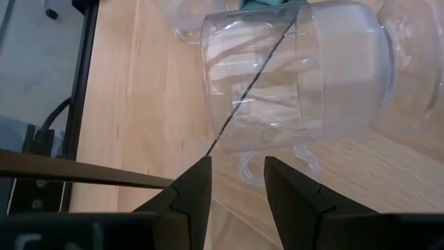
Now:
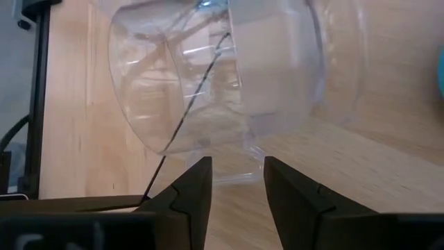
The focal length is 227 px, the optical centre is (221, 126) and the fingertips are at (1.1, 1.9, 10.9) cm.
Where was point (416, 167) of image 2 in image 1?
out of view
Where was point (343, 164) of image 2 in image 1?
[386, 172]
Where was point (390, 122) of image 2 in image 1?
[438, 137]
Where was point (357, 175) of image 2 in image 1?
[399, 183]
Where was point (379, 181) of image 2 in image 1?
[421, 191]
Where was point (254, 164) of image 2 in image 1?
[305, 166]
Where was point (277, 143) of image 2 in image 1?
[325, 147]
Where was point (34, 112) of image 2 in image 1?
[75, 96]
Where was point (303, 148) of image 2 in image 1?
[348, 153]
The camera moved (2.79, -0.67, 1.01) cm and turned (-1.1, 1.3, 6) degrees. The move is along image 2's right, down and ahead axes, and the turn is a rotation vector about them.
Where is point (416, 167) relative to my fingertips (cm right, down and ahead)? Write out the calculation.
Match in image 1: out of view, so can't triangulate
Depth ≈ 11.0 cm
Right of the camera ≈ 9.6 cm
Down from the camera ≈ 2.0 cm
Offset = (right, down, depth) - fingertips = (9.6, 2.0, 11.0) - (1.1, 1.9, 10.9) = (8.5, 0.1, 0.1) cm
Would closing now pinch that exact spot? no
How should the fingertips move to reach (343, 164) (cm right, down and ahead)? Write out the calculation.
Match in image 1: (386, 172)
Lens distortion: small
Corrected for the turn = (386, 172) rotated by (1.1, -1.3, -6) degrees = (381, 150)
Disparity in x = 381 - 343 = 38 px
Pixels from centre = 381 - 221 = 160 px
Depth = (focal length · move right - pixels from centre · move ahead) / disparity = (227 · 2.79 - 160 · 1.01) / 38 = (633.33 - 161.6) / 38 = 471.73 / 38 = 12.4 cm
Right of the camera = (x - centre x) · depth / focal length = (343 - 221) · 12.4 / 227 = 6.7 cm
Down from the camera = (y - centre y) · depth / focal length = (164 - 126) · 12.4 / 227 = 2.1 cm
Offset = (right, down, depth) - fingertips = (6.7, 2.1, 12.4) - (1.1, 1.9, 10.9) = (5.6, 0.2, 1.5) cm
Would closing now pinch that exact spot? no
